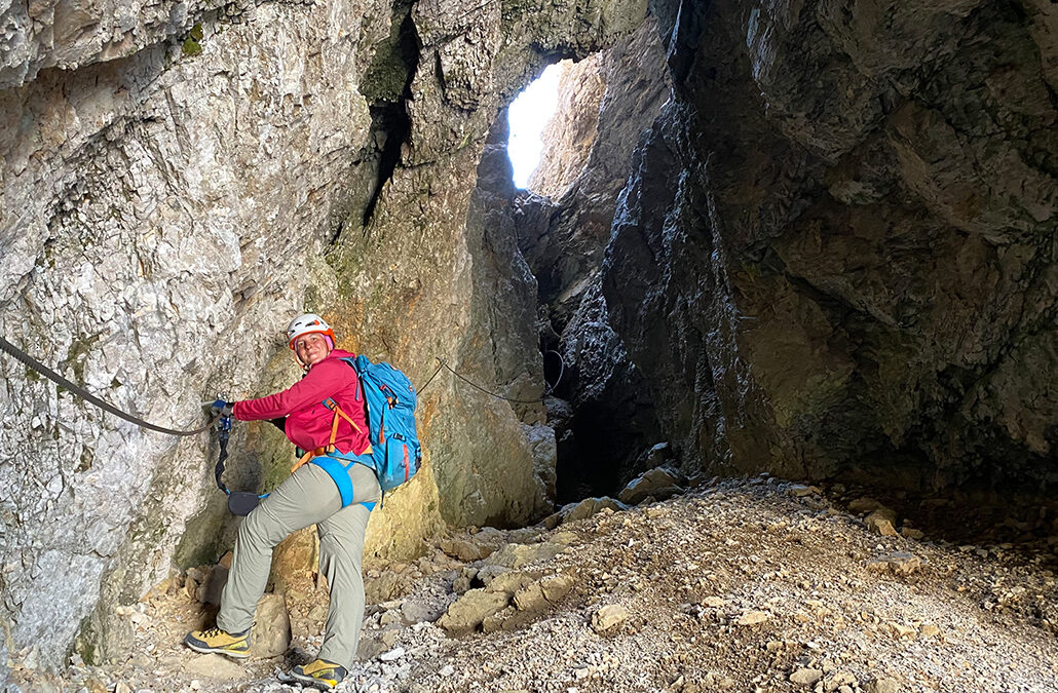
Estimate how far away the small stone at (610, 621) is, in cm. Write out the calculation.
Edges: (591, 616), (629, 616)
Real size ≈ 25.0 cm
Size in pixels = 629 - 591 = 38 px
Focal length ≈ 730 px
Distance = focal length · real size / size in pixels = 730 · 25.0 / 38 = 480.3 cm
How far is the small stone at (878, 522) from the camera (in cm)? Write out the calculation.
Edges: (863, 521), (894, 522)
Real size ≈ 27.6 cm
Size in pixels = √((894 - 863)² + (522 - 521)²) = 31 px
Distance = focal length · real size / size in pixels = 730 · 27.6 / 31 = 649.9 cm
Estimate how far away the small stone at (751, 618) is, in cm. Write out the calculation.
Edges: (735, 621), (770, 615)
Real size ≈ 22.4 cm
Size in pixels = √((770 - 735)² + (621 - 615)²) = 36 px
Distance = focal length · real size / size in pixels = 730 · 22.4 / 36 = 454.2 cm
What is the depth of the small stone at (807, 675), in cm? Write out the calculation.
Edges: (789, 677), (821, 676)
Real size ≈ 17.5 cm
Size in pixels = √((821 - 789)² + (677 - 676)²) = 32 px
Distance = focal length · real size / size in pixels = 730 · 17.5 / 32 = 399.2 cm
